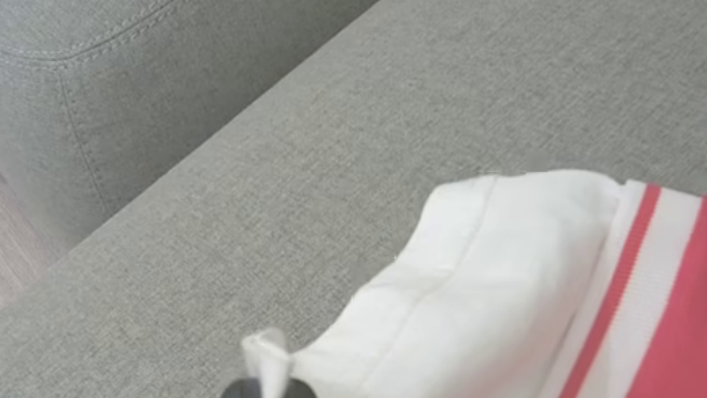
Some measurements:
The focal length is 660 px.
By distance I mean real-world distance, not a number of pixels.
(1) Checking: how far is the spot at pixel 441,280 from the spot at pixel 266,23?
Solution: roughly 12.3 in
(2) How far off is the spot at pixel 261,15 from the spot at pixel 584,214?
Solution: roughly 11.9 in
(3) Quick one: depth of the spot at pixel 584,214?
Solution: roughly 6.7 in
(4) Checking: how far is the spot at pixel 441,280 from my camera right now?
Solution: roughly 6.0 in
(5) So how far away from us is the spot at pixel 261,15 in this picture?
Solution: roughly 16.8 in
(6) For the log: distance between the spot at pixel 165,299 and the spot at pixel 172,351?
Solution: roughly 0.9 in
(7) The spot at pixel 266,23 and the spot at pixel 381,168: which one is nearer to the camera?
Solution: the spot at pixel 381,168
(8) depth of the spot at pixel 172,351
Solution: roughly 8.0 in
